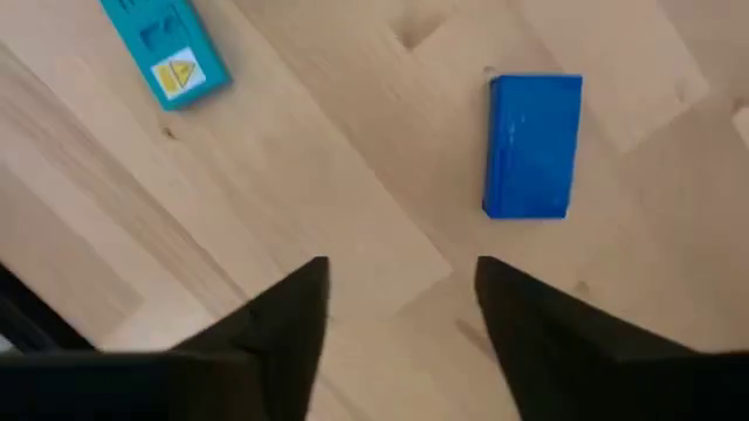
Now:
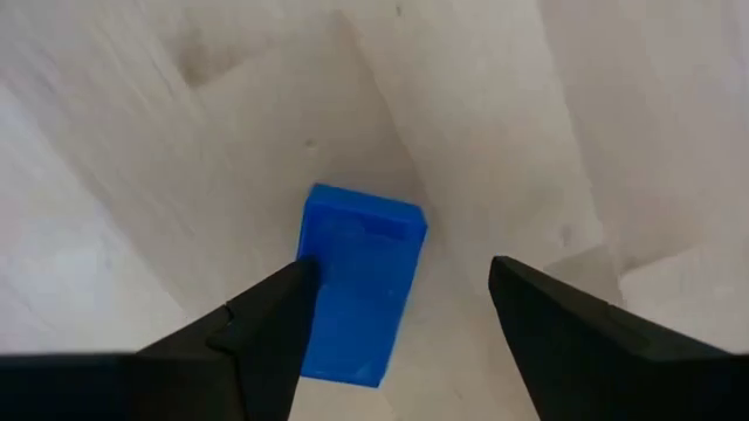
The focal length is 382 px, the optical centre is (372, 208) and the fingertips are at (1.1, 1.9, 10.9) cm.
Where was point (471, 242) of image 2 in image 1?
[610, 110]
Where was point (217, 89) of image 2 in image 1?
[424, 46]
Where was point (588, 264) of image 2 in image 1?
[703, 110]
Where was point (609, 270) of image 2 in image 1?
[722, 112]
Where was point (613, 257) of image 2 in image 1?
[724, 101]
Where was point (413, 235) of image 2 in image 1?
[575, 85]
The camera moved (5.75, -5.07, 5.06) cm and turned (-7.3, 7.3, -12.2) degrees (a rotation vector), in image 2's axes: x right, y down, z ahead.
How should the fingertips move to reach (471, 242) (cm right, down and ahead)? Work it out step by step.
Match in image 1: (610, 110)
Lens distortion: small
With the camera's turn undone = (610, 110) rotated by (7.3, -7.3, 12.2) degrees = (573, 112)
Parallax in y = 112 - 242 = -130 px
Pixels from centre = 112 - 208 = -96 px
Depth = (focal length * move down - pixels from centre * move ahead) / parallax = (382 * (-5.07) - (-96) * 5.06) / (-130) = (-1936.74 - (-485.76)) / (-130) = -1450.98 / (-130) = 11.2 cm
Right of the camera = (x - centre x) * depth / focal length = (471 - 372) * 11.2 / 382 = 2.9 cm
Down from the camera = (y - centre y) * depth / focal length = (242 - 208) * 11.2 / 382 = 1.0 cm
From the fingertips = (right, down, depth) - fingertips = (2.9, 1.0, 11.2) - (1.1, 1.9, 10.9) = (1.8, -0.9, 0.3) cm
Would closing now pinch that exact spot? maybe
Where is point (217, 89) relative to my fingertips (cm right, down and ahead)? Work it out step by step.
Match in image 1: (424, 46)
Lens distortion: small
With the camera's turn undone = (424, 46) rotated by (7.3, -7.3, 12.2) degrees = (417, -1)
Parallax in x = 417 - 217 = 200 px
Pixels from centre = 417 - 372 = 45 px
Depth = (focal length * move right - pixels from centre * move ahead) / parallax = (382 * 5.75 - 45 * 5.06) / 200 = (2196.5 - 227.7) / 200 = 1968.8 / 200 = 9.8 cm
Right of the camera = (x - centre x) * depth / focal length = (217 - 372) * 9.8 / 382 = -4.0 cm
Down from the camera = (y - centre y) * depth / focal length = (89 - 208) * 9.8 / 382 = -3.1 cm
From the fingertips = (right, down, depth) - fingertips = (-4.0, -3.1, 9.8) - (1.1, 1.9, 10.9) = (-5.1, -5.0, -1.1) cm
Would closing now pinch that exact spot? no
